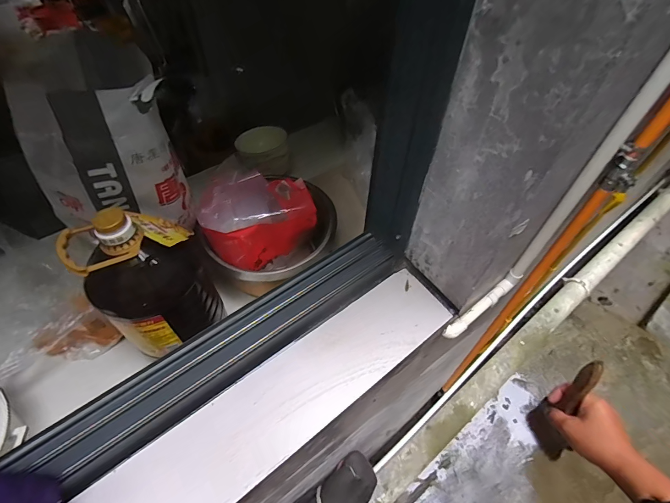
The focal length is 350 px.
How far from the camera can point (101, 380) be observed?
655mm

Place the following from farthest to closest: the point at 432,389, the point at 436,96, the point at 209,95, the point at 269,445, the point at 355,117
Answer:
1. the point at 209,95
2. the point at 432,389
3. the point at 355,117
4. the point at 269,445
5. the point at 436,96

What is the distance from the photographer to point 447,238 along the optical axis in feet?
1.81

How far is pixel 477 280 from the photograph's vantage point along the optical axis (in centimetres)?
54.9

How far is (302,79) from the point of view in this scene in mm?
1143

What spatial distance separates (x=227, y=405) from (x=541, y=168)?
0.51m

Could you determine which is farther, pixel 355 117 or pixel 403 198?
pixel 355 117

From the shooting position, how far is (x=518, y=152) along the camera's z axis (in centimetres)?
38.9

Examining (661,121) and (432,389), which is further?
(432,389)

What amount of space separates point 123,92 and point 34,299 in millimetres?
509

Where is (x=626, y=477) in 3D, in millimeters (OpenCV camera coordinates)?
(343, 266, 412)

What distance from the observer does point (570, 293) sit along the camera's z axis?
1978 millimetres

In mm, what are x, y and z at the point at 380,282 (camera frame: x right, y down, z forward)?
(84, 57, 649)

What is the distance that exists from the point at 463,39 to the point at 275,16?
0.89 meters

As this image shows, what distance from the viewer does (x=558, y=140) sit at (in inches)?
13.87

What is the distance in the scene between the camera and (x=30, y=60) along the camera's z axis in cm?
50.6

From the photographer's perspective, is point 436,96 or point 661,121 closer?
point 436,96

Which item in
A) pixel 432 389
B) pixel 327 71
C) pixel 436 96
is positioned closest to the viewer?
pixel 436 96

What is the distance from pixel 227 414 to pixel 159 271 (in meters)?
0.24

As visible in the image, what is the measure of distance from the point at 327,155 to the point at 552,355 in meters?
1.68

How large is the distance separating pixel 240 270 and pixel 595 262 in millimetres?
2327

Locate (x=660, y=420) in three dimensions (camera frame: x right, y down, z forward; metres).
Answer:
(1.645, 0.853, 1.775)

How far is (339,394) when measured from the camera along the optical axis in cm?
53.8
